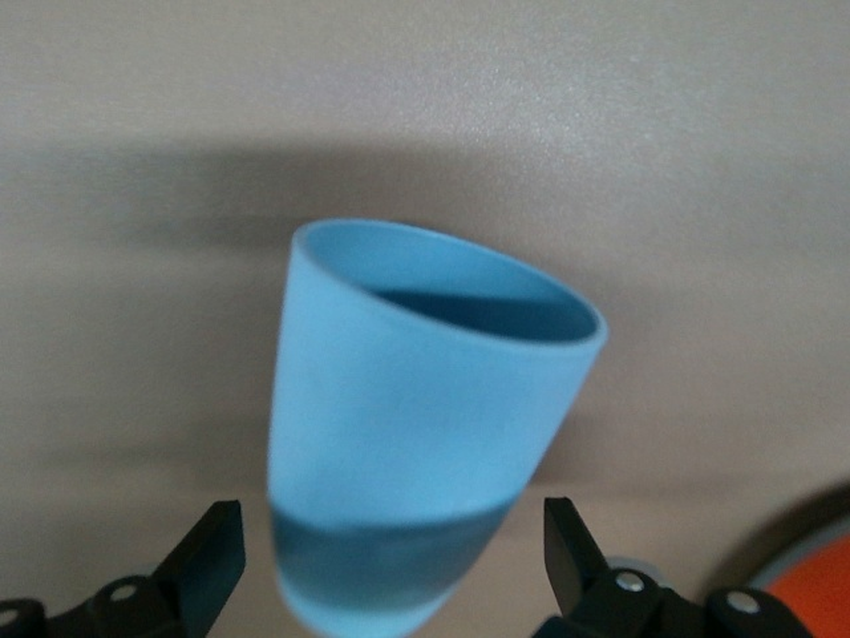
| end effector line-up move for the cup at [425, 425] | Right by 0.010 meters / up by 0.046 meters. |
